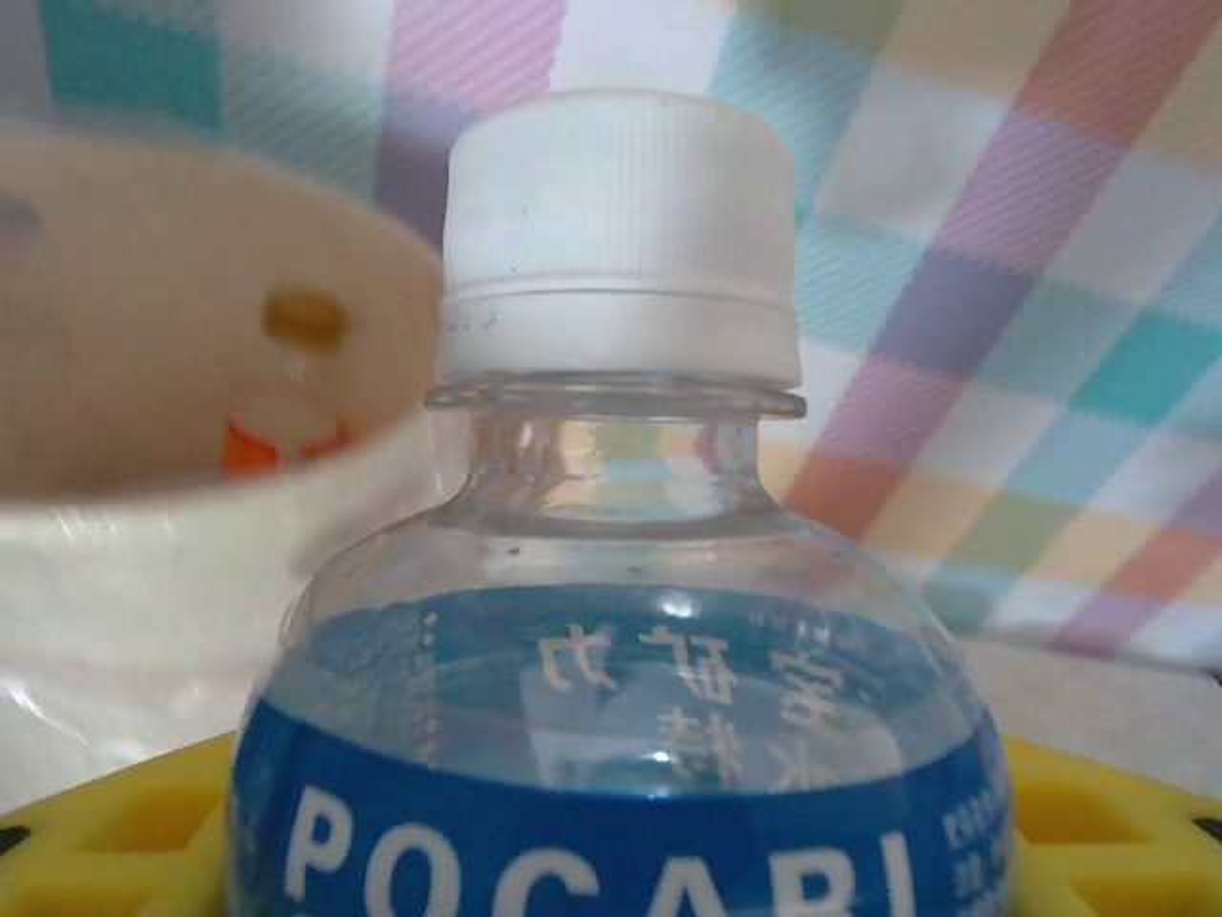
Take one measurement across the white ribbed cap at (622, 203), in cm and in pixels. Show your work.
Actual size ~ 3.2 cm
Edges: (619, 371), (625, 90)
Size in the image = sqrt((625 - 619)**2 + (371 - 90)**2) = 281 px
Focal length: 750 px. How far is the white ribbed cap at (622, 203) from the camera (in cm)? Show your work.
Distance = focal length * actual size / size in the image = 750 * 3.2 / 281 = 8.5 cm
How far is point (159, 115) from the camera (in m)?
0.419
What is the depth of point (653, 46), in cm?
41.0
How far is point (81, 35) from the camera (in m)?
0.393
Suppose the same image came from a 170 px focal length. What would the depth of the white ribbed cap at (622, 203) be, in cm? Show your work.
Distance = focal length * actual size / size in the image = 170 * 3.2 / 281 = 1.9 cm
